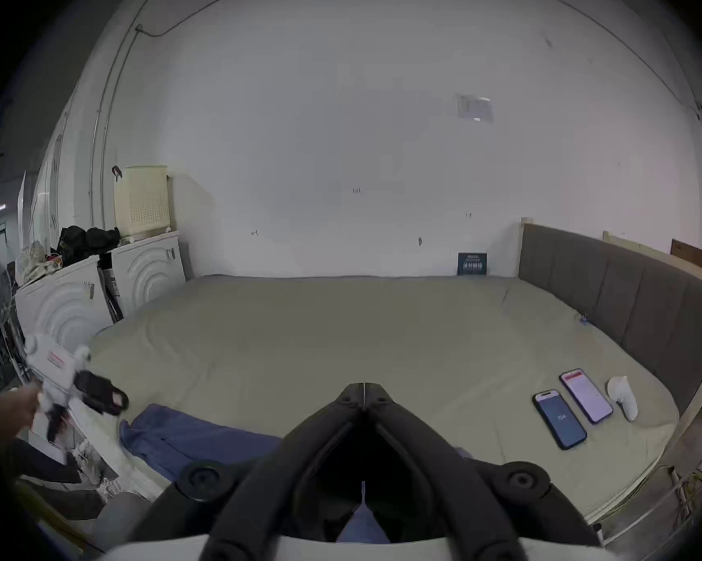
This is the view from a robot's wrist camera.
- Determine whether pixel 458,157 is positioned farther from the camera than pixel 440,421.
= Yes
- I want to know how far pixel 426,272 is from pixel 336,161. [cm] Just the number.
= 78.6
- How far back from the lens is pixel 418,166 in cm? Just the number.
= 108.5
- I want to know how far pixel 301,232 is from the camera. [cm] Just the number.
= 128.4
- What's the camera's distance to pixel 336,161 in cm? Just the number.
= 113.9
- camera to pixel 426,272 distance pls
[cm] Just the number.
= 124.2
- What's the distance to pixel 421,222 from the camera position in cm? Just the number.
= 117.1
